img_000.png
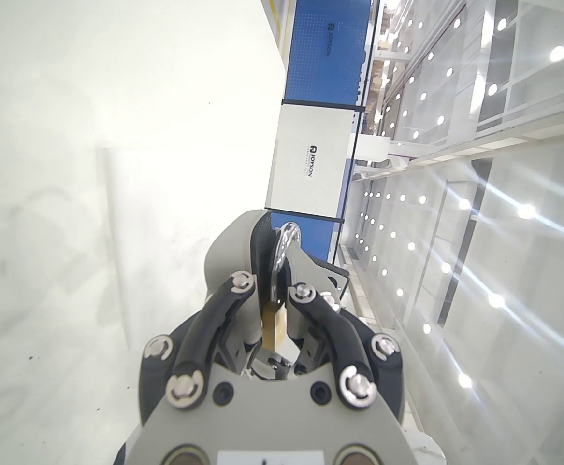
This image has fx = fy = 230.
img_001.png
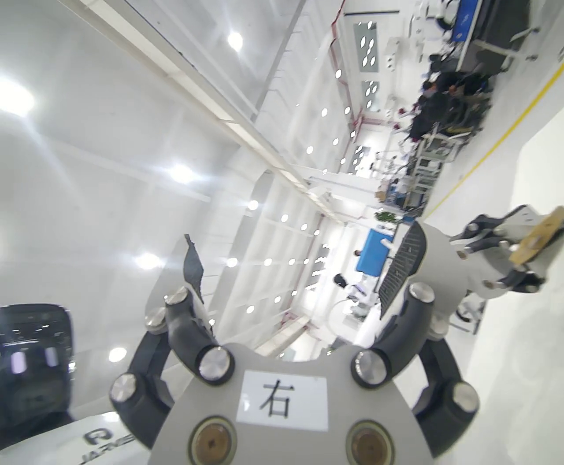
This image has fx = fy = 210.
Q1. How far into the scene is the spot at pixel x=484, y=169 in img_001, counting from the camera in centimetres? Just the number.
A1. 275.7

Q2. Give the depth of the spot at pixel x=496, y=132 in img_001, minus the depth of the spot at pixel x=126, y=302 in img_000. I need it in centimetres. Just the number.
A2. 251.3

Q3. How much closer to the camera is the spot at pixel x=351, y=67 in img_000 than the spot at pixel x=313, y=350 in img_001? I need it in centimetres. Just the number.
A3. 478.4

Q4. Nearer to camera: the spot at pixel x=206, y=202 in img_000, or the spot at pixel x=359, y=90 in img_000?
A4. spot at pixel x=206, y=202 in img_000

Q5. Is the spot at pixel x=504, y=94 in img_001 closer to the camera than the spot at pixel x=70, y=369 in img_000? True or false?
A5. false

